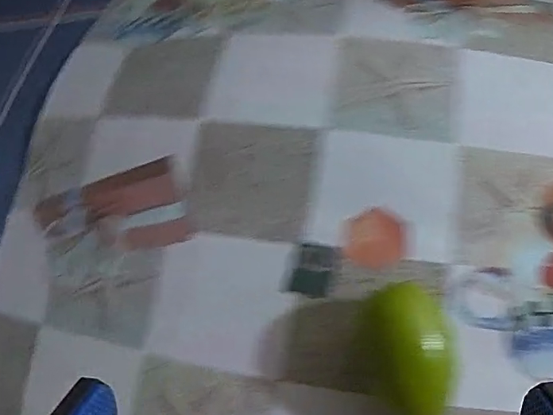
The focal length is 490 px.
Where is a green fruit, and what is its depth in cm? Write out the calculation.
Location: (405, 334)
Opposite edges: (368, 370), (453, 340)
Span in the image = √((453 − 368)² + (370 − 340)²) = 90 px
Real span ≈ 3.3 cm
Distance from the camera = focal length × real span / span in the image = 490 × 3.3 / 90 = 18.0 cm
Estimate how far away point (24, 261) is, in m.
0.238
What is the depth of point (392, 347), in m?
0.167
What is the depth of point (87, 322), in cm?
22.0
